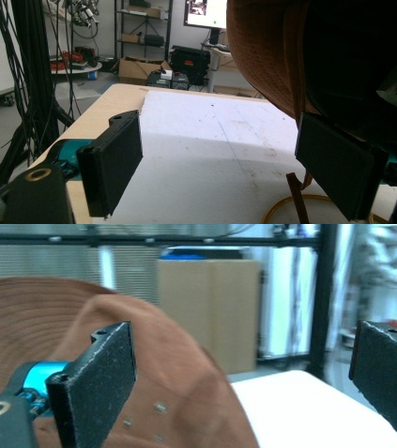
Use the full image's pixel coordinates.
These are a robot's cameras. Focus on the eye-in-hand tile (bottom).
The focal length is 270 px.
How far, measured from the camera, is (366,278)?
267.0 cm

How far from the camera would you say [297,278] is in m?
1.31

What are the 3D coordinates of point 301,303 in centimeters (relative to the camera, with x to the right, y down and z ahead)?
(55.7, -17.6, 141.2)

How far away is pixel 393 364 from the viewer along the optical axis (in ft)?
0.25

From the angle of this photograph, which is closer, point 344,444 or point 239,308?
point 344,444

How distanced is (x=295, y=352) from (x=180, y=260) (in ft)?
3.13

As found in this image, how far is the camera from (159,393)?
201 mm

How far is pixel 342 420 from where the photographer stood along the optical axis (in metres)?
0.52

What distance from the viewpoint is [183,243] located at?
1.15 m

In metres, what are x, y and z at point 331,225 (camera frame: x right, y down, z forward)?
(0.649, -0.540, 1.249)

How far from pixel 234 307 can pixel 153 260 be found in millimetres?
672

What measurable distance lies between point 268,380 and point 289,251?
4.800 ft

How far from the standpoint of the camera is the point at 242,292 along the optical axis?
1.97 meters

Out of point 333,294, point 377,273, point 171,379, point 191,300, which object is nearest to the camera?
point 171,379

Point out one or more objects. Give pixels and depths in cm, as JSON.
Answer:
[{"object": "hat", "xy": [174, 385], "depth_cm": 20.6}]

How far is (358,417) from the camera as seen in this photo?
52.1 centimetres

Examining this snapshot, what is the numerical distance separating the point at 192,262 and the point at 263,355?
939 mm

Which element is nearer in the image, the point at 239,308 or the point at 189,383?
the point at 189,383
